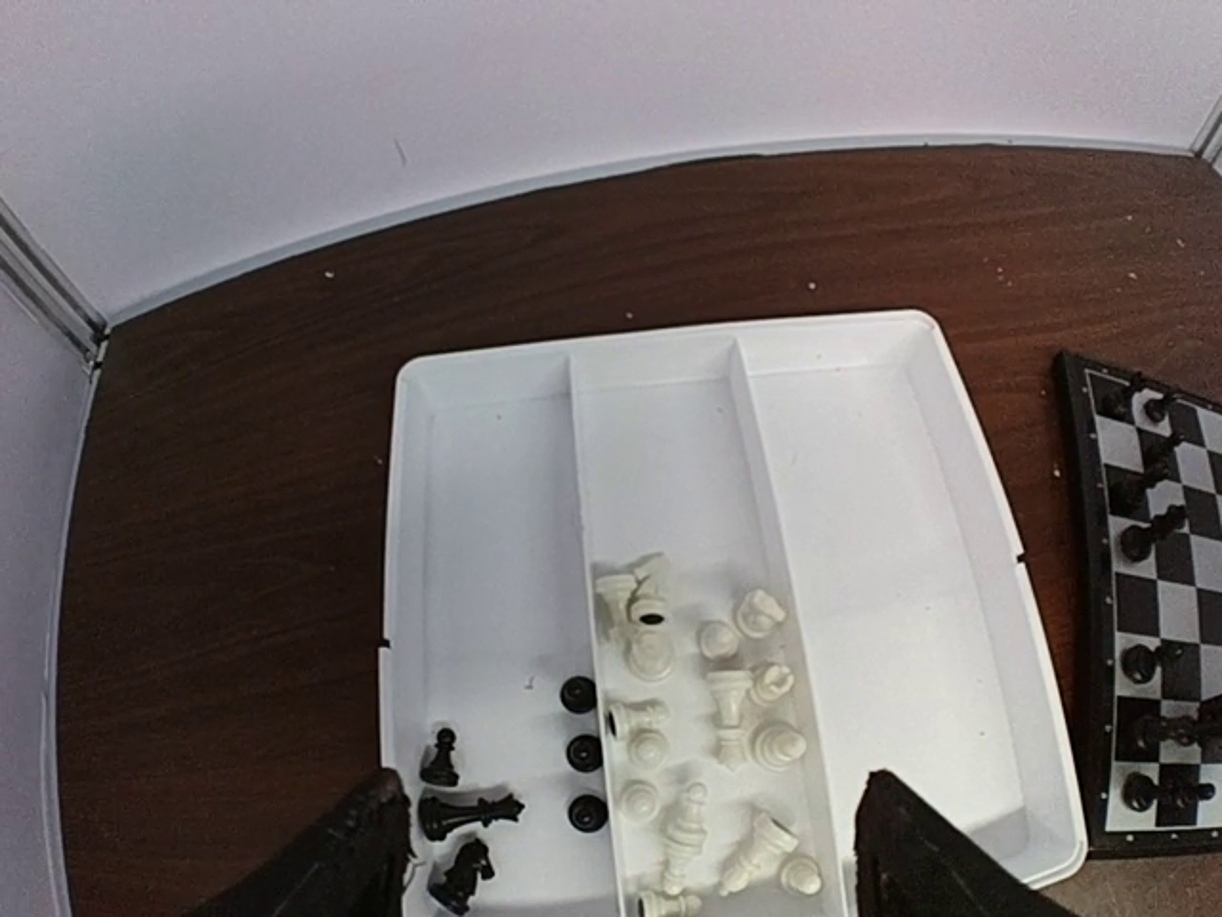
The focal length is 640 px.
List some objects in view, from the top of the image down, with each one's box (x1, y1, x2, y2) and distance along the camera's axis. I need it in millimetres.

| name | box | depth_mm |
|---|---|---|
| white plastic tray | [380, 311, 1086, 917] | 302 |
| black chess piece | [1109, 462, 1170, 514] | 272 |
| black chess piece | [1119, 504, 1188, 564] | 257 |
| white chess piece | [733, 590, 787, 638] | 251 |
| white chess piece | [697, 621, 741, 661] | 262 |
| black chess piece | [1121, 644, 1184, 684] | 230 |
| white chess piece | [748, 663, 796, 707] | 239 |
| black chess piece | [559, 676, 596, 714] | 255 |
| white chess piece | [607, 699, 668, 741] | 241 |
| white chess piece | [750, 722, 808, 772] | 235 |
| black chess piece | [420, 728, 460, 787] | 233 |
| white chess piece | [626, 730, 670, 770] | 243 |
| white chess piece | [619, 779, 661, 823] | 233 |
| white chess piece | [663, 783, 706, 896] | 223 |
| black chess piece | [418, 793, 525, 842] | 223 |
| white chess piece | [718, 812, 798, 896] | 218 |
| black chess piece | [428, 839, 496, 917] | 219 |
| white chess piece | [779, 854, 823, 896] | 214 |

